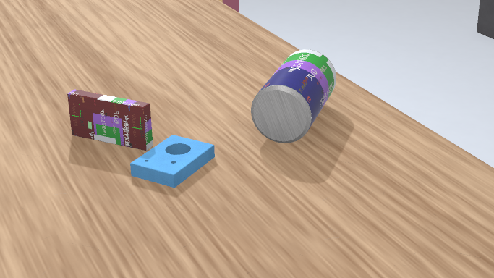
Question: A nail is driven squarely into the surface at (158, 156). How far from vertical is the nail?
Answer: 0 deg

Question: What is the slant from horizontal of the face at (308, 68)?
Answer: 23 deg

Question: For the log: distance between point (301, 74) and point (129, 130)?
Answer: 19cm

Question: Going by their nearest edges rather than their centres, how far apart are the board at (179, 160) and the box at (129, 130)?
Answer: 2cm

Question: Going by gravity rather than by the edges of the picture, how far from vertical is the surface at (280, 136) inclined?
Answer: 0 deg

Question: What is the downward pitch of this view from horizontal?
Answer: 26 deg

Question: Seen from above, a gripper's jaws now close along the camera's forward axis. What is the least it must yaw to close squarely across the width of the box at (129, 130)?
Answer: 26 deg

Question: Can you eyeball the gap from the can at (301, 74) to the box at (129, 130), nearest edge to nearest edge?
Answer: 10cm

